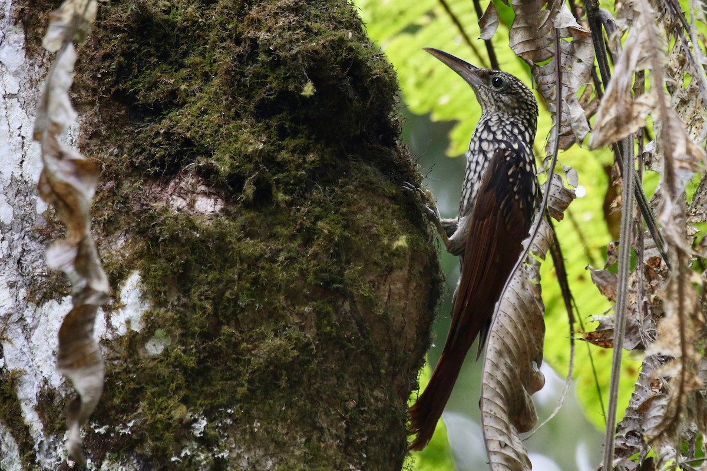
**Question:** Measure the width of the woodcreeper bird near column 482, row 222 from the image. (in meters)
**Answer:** 0.050 meters

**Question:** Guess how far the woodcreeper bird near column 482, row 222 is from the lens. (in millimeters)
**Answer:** 478 millimeters

